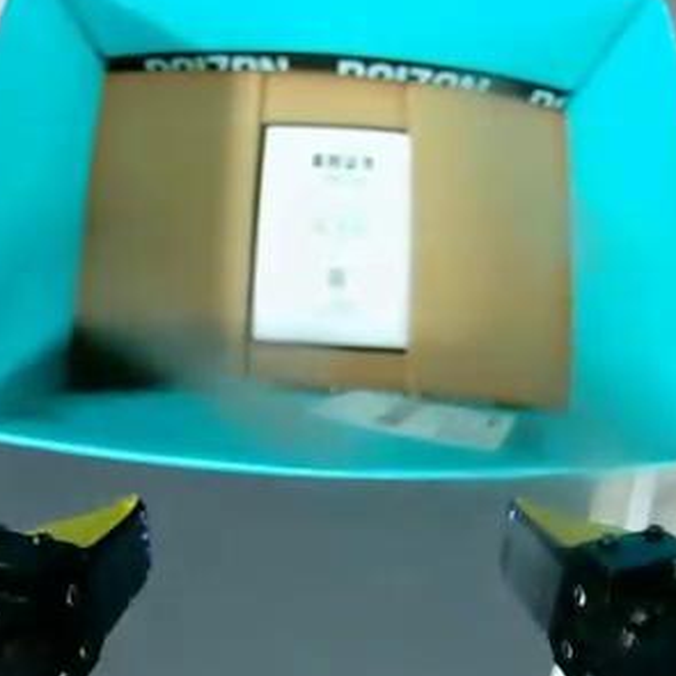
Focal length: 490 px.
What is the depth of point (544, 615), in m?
0.084
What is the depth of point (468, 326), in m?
0.347
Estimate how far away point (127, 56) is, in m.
0.312
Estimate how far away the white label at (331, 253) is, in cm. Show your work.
True span ~ 16.3 cm
Endpoints: (330, 344), (334, 128)
Span in pixels = sqrt((334 - 330)**2 + (344 - 128)**2) = 216 px
Distance from the camera = focal length * true span / span in pixels = 490 * 16.3 / 216 = 37.0 cm
